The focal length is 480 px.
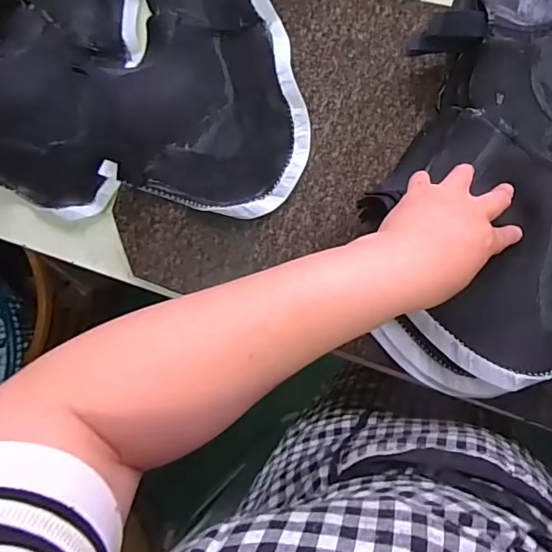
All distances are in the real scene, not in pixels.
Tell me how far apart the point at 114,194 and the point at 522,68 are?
427mm

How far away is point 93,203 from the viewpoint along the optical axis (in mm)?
566

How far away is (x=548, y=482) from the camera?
0.365 meters

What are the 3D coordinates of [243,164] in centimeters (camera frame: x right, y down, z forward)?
(-2.9, -11.4, 48.4)

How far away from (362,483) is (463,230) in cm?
17.8

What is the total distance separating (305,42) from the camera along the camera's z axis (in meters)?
0.456

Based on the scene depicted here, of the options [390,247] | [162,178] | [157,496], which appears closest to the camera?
[390,247]

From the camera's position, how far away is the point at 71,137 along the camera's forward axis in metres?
0.569

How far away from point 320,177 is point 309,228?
0.166ft

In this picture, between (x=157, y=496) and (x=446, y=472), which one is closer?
(x=446, y=472)

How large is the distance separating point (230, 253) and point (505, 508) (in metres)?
0.322

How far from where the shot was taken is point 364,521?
0.230 meters

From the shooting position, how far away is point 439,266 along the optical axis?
0.304 meters

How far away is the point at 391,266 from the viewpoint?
0.301 m

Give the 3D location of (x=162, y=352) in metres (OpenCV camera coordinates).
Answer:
(-0.055, 0.036, 0.280)

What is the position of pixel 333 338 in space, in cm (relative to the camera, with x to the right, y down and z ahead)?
(3.7, 3.6, 30.0)

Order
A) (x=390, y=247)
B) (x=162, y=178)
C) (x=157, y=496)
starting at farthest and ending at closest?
(x=157, y=496) → (x=162, y=178) → (x=390, y=247)

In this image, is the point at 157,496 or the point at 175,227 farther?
the point at 157,496

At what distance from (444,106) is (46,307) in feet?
3.552

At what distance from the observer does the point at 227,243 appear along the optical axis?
1.641 ft

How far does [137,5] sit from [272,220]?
0.289m

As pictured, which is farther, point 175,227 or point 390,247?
point 175,227

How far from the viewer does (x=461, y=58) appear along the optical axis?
370mm
